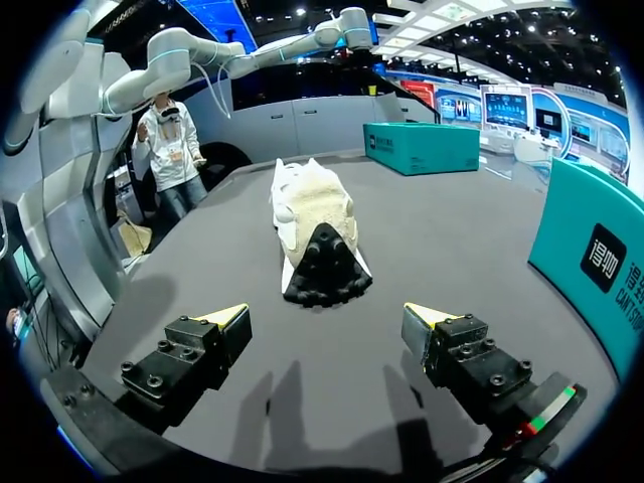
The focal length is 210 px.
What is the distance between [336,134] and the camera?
8.267 ft

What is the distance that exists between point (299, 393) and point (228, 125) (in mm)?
2833

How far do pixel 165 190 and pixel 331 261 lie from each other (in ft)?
5.345

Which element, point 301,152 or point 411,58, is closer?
point 301,152

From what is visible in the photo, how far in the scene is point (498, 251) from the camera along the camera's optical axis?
22.2 cm

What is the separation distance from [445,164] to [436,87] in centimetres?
560.8

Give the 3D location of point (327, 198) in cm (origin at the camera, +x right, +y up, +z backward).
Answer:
(0.1, 2.6, -16.7)

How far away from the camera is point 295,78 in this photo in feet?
7.311

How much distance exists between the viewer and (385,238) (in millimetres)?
290

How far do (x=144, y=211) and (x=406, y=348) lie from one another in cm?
350.8

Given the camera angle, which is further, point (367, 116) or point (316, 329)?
point (367, 116)

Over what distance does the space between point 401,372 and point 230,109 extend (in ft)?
9.748

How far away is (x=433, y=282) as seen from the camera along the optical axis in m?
0.202

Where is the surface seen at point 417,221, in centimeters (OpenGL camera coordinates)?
(14.4, 1.6, -31.9)

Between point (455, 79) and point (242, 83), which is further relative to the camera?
point (455, 79)

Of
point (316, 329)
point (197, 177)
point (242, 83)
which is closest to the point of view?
point (316, 329)

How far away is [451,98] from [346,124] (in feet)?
13.672

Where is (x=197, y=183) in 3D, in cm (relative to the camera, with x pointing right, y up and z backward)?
(-98.6, 37.0, -139.4)

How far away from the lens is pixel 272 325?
182 millimetres

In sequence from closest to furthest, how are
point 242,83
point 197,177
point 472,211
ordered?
1. point 472,211
2. point 197,177
3. point 242,83

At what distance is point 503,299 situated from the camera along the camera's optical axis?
156mm

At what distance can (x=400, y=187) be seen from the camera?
1.532ft

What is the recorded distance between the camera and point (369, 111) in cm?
245.9
